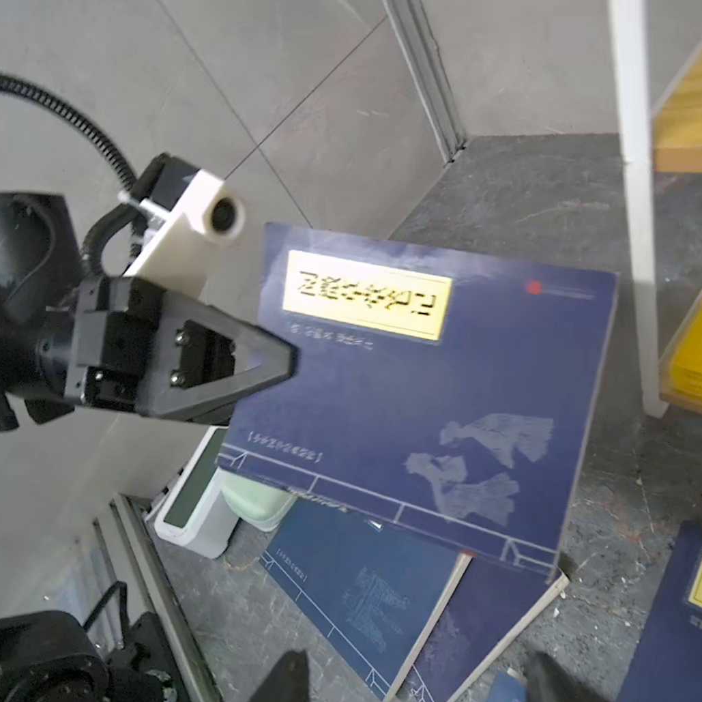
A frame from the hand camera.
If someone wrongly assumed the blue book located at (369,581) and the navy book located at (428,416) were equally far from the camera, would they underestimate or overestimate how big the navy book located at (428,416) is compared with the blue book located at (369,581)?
overestimate
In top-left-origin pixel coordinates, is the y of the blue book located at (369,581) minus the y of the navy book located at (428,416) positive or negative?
positive
